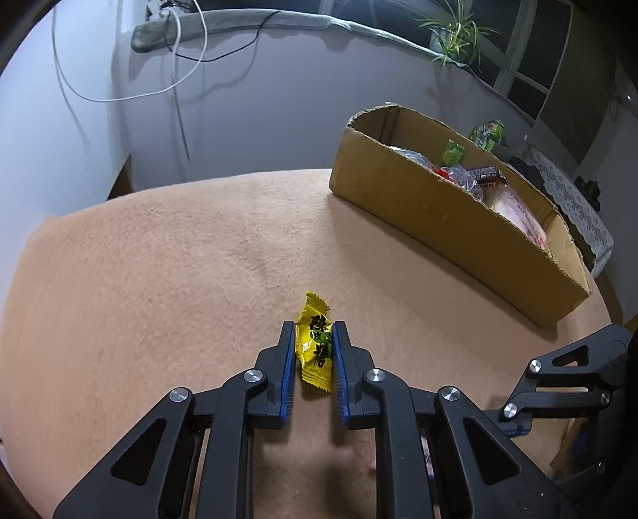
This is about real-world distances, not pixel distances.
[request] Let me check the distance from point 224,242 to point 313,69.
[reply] roughly 52.2 cm
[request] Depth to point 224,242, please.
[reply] roughly 15.1 cm
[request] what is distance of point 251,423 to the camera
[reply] roughly 6.3 cm
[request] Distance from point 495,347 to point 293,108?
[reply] roughly 60.3 cm
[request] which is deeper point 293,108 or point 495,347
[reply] point 293,108
